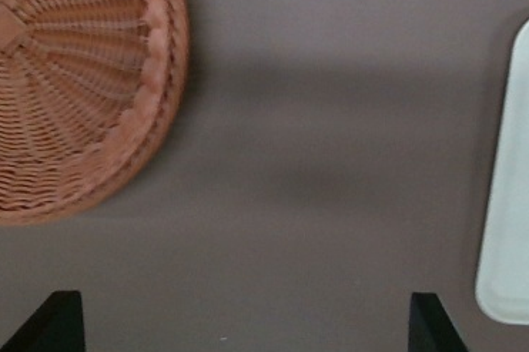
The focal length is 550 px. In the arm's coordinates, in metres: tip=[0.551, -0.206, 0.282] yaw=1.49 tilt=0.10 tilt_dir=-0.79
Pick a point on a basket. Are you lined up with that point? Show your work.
Basket: pixel (10, 14)
Going straight down, the gripper lands at: (297, 102)
Error right in the image: about -0.216 m
Error up in the image: about 0.073 m
Image right, in the arm's axes = (cos(yaw), sin(yaw)) = (cos(1.49), sin(1.49)) = (0.081, 0.997)
Image up, in the arm's axes = (-sin(yaw), cos(yaw)) = (-0.997, 0.081)
Move = error right * image right + error up * image up = -0.216 * (0.081, 0.997) + 0.073 * (-0.997, 0.081) = (-0.090, -0.209) m
Goal = tip + move = (0.551, -0.206) + (-0.090, -0.209) = (0.461, -0.415) m
Length of the move = sqrt((-0.090)^2 + (-0.209)^2) = 0.228 m
Lined up (within 0.02 m)? 0.228 >= 0.02, so no
